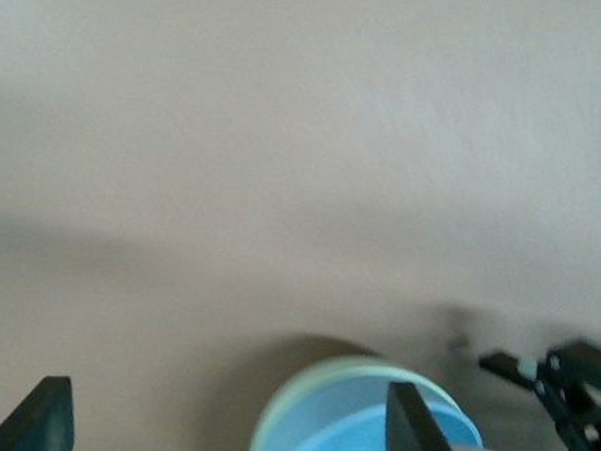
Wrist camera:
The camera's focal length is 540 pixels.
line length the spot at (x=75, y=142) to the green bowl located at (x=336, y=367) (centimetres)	20.1
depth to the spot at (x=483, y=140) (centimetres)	34.0
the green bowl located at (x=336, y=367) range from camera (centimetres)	32.5
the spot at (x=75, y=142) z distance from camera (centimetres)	29.8
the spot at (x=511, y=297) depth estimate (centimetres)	36.7
